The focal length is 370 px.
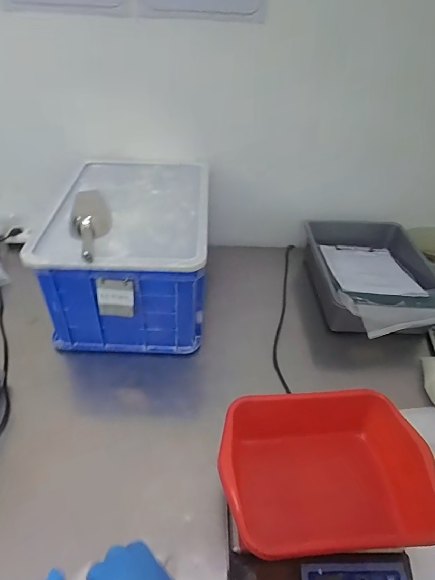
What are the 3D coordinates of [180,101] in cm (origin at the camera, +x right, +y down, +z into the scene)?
(-11.7, -59.5, 117.1)

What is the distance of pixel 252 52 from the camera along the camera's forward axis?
101.5 centimetres

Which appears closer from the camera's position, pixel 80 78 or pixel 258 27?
pixel 258 27

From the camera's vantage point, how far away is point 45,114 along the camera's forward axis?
1142mm

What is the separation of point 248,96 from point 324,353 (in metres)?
0.759

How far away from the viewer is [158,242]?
2.543 ft

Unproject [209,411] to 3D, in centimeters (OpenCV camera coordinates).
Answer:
(-1.6, 25.0, 76.1)

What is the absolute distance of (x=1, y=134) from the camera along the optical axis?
3.659 feet

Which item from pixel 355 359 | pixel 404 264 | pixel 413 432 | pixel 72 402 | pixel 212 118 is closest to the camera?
pixel 413 432

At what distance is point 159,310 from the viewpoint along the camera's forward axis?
31.22 inches

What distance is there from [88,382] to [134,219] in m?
0.389

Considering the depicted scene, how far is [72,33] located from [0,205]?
55.2 centimetres

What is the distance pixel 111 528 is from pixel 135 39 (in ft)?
4.083

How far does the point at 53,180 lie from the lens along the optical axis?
1203mm

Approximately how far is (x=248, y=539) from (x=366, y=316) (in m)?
0.538

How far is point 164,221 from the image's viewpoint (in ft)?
2.764

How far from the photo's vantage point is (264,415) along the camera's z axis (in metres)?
0.635

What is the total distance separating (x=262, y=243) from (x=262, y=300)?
1.150 feet

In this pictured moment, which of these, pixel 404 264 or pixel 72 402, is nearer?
pixel 72 402

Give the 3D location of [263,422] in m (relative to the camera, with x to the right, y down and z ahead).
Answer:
(0.078, 0.224, 0.629)

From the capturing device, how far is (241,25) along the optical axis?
0.993m

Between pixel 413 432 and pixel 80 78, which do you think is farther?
pixel 80 78

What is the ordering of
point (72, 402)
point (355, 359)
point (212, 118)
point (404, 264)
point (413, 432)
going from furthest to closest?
point (212, 118) > point (404, 264) > point (355, 359) > point (72, 402) > point (413, 432)
